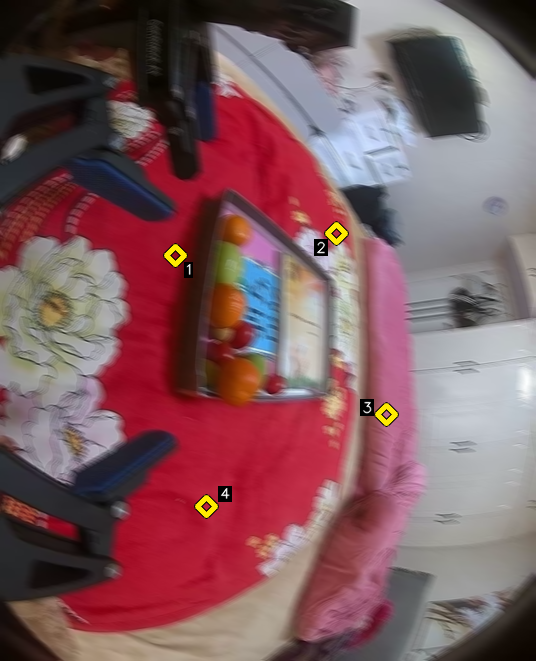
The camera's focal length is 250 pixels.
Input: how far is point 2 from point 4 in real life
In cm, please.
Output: Around 62.5 centimetres.
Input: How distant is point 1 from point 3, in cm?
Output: About 75.6 centimetres, straight-line.
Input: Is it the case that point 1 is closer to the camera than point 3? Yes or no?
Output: Yes.
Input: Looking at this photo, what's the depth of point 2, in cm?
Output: The camera is 58.3 centimetres from point 2.
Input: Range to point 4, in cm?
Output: About 22.1 centimetres.
